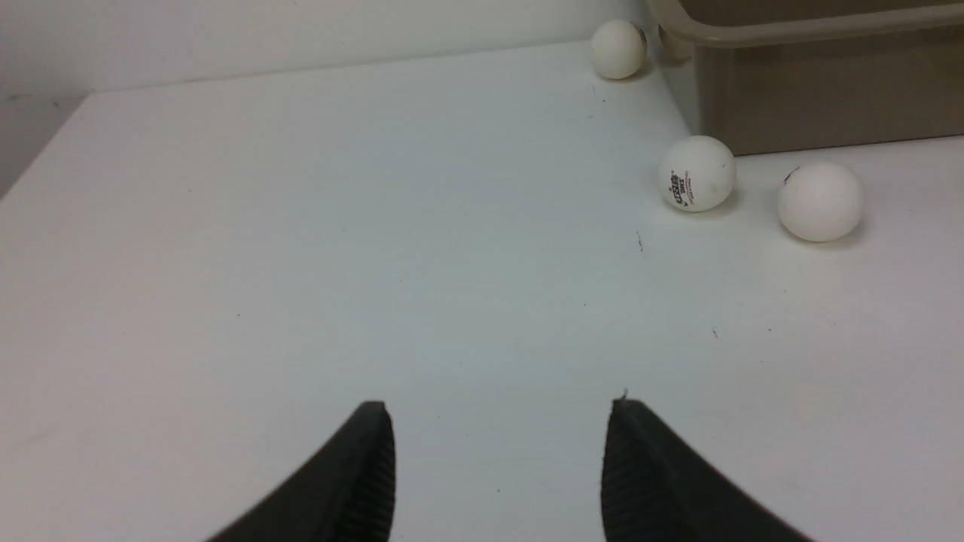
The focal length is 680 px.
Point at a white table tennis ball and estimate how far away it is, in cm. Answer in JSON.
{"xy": [697, 170], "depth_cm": 34.7}
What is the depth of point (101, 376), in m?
0.31
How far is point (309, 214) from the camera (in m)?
0.39
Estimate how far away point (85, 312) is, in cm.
34.3
